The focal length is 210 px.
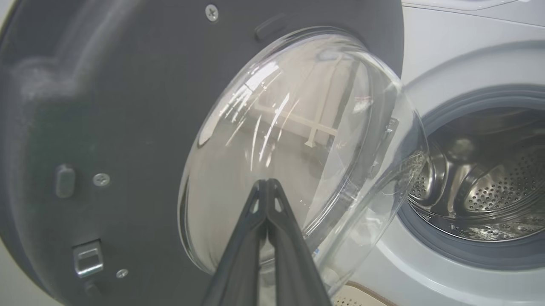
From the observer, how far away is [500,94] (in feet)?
0.955

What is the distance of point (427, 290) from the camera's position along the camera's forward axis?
1.356ft

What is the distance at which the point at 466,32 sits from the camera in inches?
11.64

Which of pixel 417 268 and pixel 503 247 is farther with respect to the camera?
pixel 417 268

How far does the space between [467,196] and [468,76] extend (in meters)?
0.218

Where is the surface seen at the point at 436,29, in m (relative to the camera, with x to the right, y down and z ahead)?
(0.259, -0.189, 0.315)

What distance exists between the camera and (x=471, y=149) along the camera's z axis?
350 millimetres

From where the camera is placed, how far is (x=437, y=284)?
0.402 meters

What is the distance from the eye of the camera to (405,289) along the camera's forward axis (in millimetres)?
437

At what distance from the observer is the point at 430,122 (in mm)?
349

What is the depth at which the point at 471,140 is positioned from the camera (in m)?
0.344

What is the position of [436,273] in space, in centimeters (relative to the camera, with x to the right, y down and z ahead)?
(32.9, 24.6, 40.3)

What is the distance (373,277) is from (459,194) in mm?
258

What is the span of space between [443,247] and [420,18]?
422mm

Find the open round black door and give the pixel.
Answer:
(85,106)

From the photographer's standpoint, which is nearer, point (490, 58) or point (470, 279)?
point (490, 58)

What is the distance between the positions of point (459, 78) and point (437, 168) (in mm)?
167
